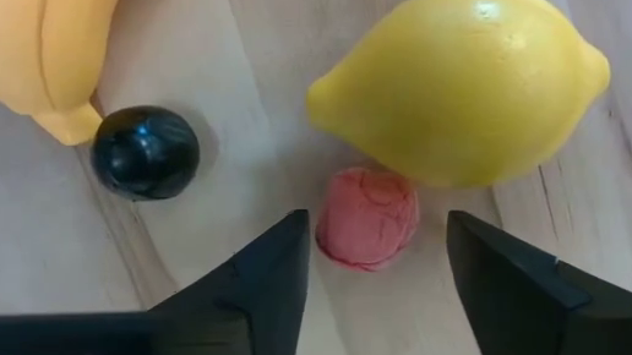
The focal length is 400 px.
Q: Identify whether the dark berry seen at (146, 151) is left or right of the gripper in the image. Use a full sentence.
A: To line up with the dark berry seen at (146, 151), the gripper must shift left.
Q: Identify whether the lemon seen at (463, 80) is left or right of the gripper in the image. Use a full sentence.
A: To line up with the lemon seen at (463, 80), the gripper must shift right.
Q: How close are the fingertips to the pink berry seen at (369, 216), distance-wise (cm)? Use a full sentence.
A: The gap between the jaw tips and the pink berry seen at (369, 216) is about 2 centimetres.
